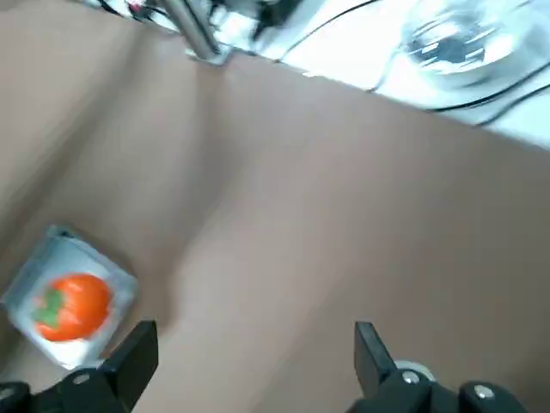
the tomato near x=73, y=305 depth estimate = 40.9 cm
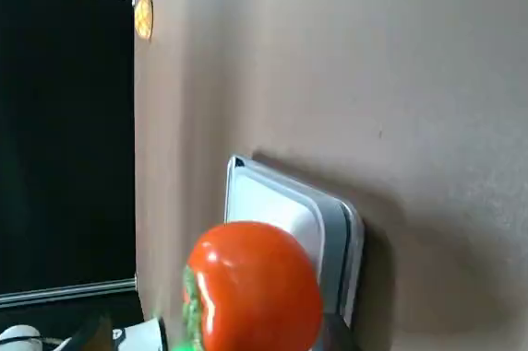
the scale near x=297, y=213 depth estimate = 21.7 cm
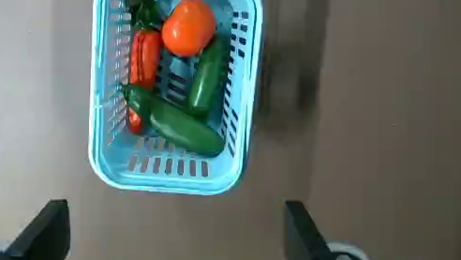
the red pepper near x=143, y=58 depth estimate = 54.7 cm
